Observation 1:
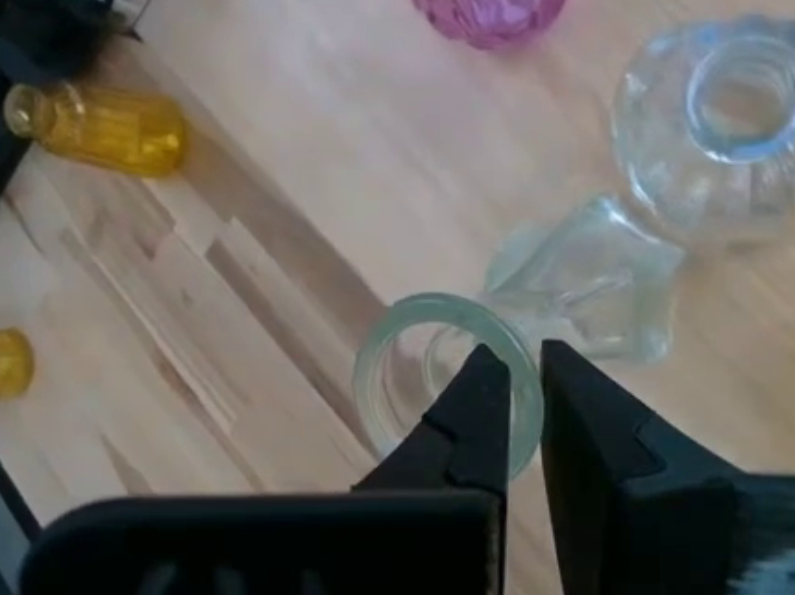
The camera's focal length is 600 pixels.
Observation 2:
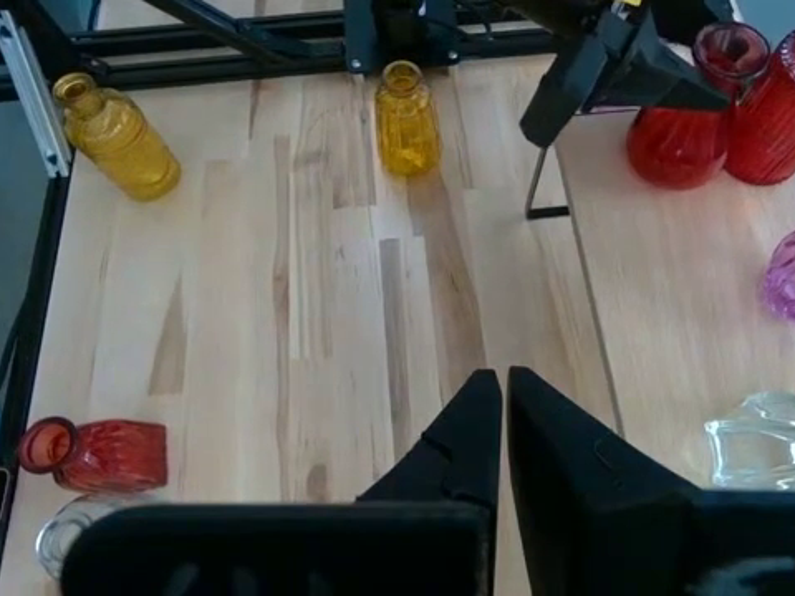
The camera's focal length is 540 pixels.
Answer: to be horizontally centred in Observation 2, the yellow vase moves right.
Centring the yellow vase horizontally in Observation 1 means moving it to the right.
